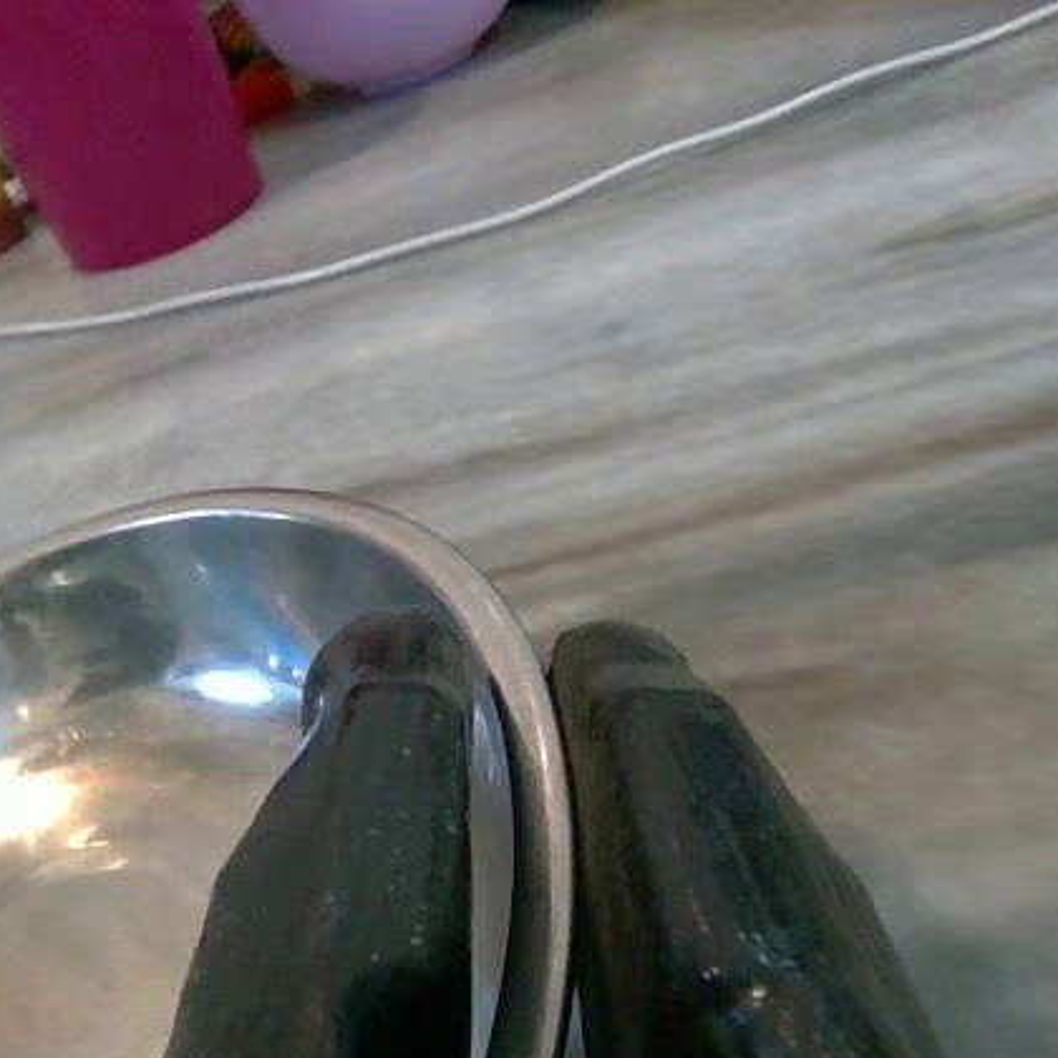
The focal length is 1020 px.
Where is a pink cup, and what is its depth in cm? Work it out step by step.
Location: (104, 94)
Edges: (1, 142), (220, 58)
Apparent size = sqrt((220 - 1)^2 + (142 - 58)^2) = 235 px
True size: about 7.6 cm
Depth = focal length * true size / apparent size = 1020 * 7.6 / 235 = 33.0 cm
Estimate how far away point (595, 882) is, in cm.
7.1
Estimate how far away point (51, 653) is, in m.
0.167
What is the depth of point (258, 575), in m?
0.154
